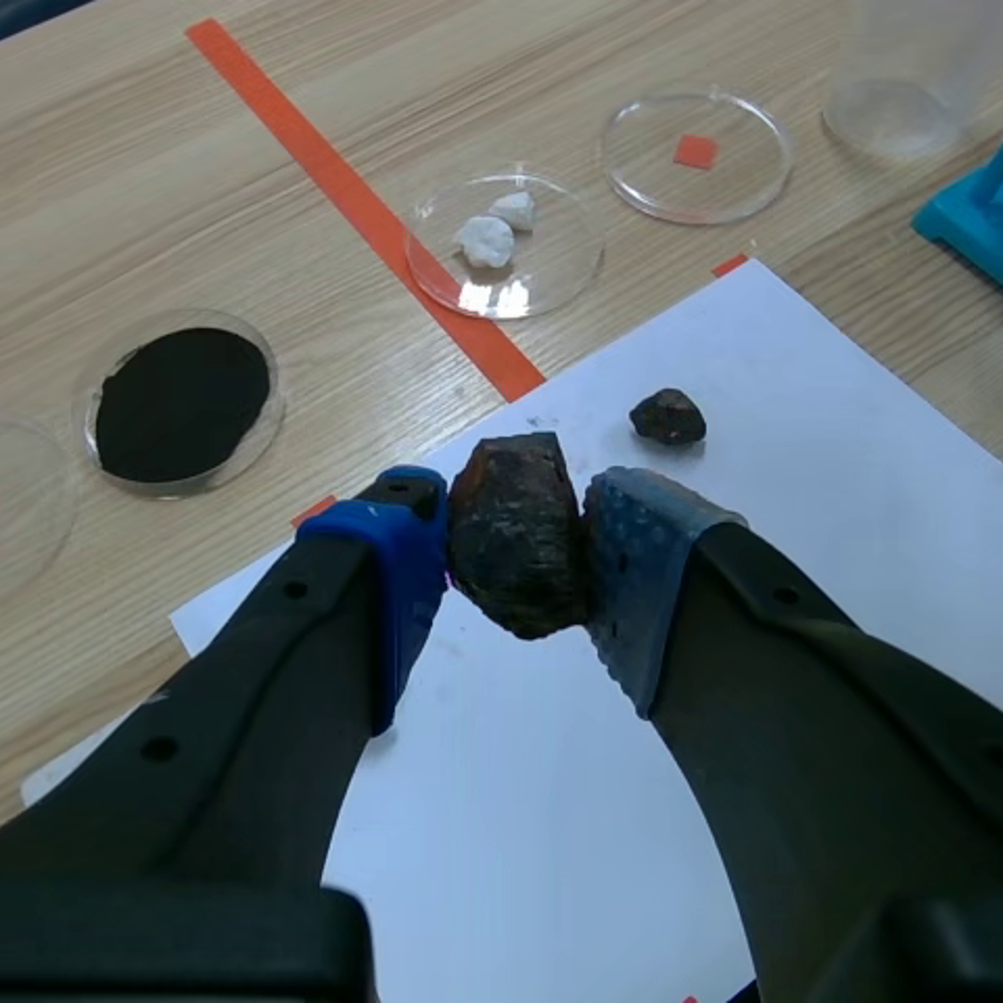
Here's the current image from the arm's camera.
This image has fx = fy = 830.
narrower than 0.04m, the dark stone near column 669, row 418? Yep
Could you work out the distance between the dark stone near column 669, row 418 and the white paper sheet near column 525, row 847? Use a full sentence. The vector from the dark stone near column 669, row 418 to the white paper sheet near column 525, row 847 has a length of 16.5cm.
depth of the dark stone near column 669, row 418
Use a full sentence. The depth of the dark stone near column 669, row 418 is 31.7cm.
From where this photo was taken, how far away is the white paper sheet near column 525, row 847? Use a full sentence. Measured from the camera, the white paper sheet near column 525, row 847 is 26.4cm away.
